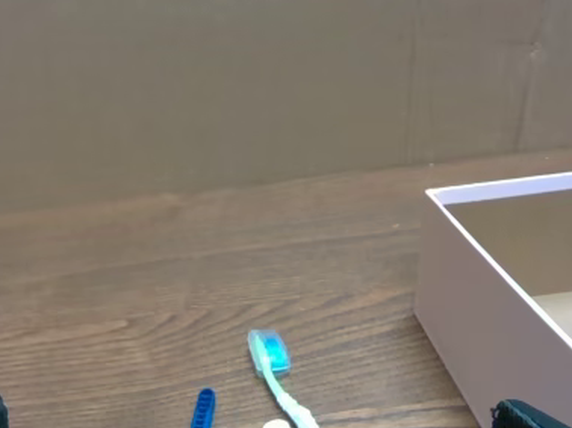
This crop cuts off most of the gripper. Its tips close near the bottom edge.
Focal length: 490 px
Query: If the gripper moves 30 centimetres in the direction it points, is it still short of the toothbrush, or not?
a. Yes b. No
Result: b.
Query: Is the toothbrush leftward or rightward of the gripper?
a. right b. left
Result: a.
